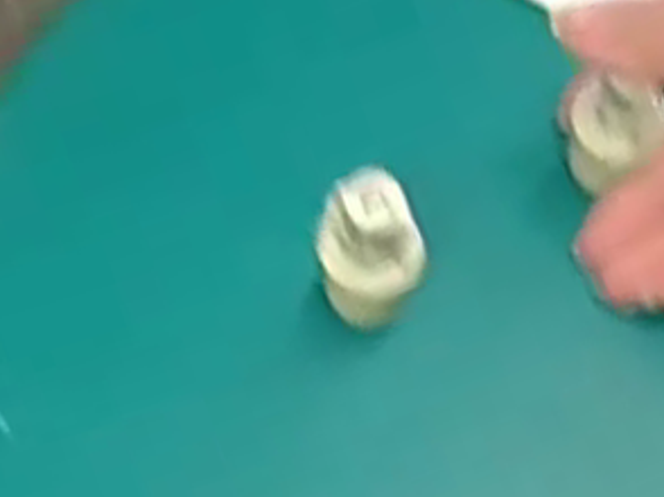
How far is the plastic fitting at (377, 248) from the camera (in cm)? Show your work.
Edge pixels: (370, 167), (370, 330)
Actual span ≈ 3.8 cm
Span in the image = 330 - 167 = 163 px
Focal length ≈ 1640 px
Depth = focal length · actual span / span in the image = 1640 · 3.8 / 163 = 38.2 cm
